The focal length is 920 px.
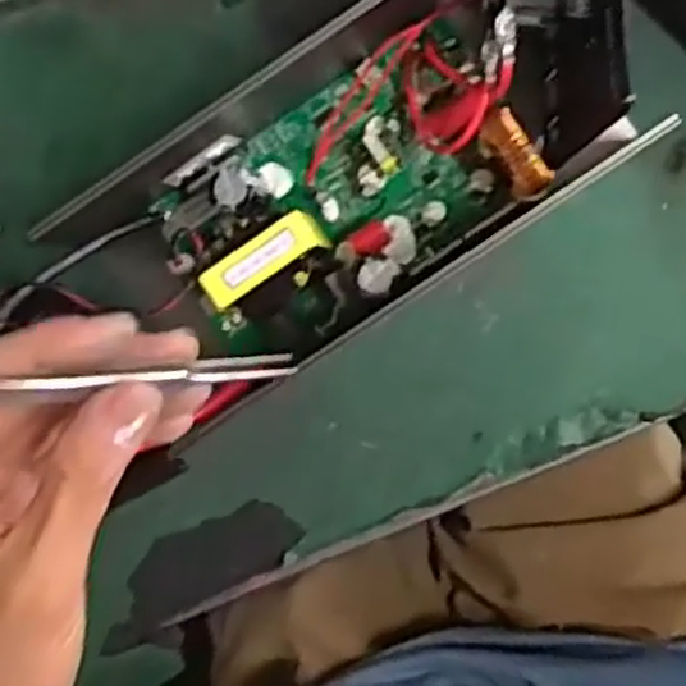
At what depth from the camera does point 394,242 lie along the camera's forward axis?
37.8cm

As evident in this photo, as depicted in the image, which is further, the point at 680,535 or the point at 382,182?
the point at 680,535

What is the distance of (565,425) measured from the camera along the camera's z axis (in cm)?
38.7

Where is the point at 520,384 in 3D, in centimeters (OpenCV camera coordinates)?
(7.4, 1.7, 38.6)

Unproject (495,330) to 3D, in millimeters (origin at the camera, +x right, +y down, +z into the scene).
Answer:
(64, -5, 386)

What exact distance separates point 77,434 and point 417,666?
0.285 meters

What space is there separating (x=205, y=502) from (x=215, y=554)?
0.074 ft

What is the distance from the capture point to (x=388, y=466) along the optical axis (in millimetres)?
396

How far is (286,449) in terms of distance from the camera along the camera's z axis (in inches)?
15.81

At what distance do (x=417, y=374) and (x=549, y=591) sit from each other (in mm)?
164

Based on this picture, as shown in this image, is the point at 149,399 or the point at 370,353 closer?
the point at 149,399

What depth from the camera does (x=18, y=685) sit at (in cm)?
25.3

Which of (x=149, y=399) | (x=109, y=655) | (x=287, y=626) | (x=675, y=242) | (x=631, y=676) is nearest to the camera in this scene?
(x=149, y=399)

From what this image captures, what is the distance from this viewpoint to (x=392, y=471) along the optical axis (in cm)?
39.6

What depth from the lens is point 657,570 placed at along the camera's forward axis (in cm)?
48.6

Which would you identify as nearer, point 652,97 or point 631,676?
point 652,97

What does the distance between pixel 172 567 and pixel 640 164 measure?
0.262 meters

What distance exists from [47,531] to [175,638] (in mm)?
176

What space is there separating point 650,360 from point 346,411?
129 mm

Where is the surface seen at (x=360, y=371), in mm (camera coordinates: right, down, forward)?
(7, 12, 394)

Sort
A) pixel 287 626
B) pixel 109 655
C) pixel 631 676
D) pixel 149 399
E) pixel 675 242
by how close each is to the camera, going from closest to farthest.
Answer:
pixel 149 399
pixel 675 242
pixel 109 655
pixel 631 676
pixel 287 626

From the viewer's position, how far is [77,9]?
40.4 cm

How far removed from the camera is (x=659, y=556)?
1.596ft
